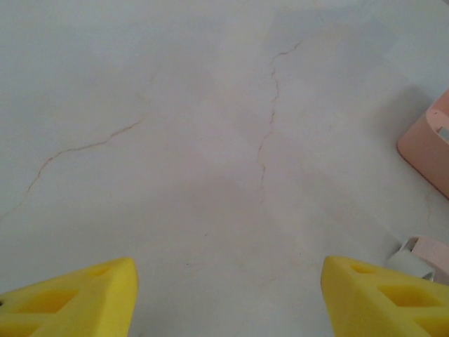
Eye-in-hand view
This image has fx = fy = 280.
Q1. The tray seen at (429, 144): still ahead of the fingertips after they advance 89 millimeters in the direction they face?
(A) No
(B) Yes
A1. B

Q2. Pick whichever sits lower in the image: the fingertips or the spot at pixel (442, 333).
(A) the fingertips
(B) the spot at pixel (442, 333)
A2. B

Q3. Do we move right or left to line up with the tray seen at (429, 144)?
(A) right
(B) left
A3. A

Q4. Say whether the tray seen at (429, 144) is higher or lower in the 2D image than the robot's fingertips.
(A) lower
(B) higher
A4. B

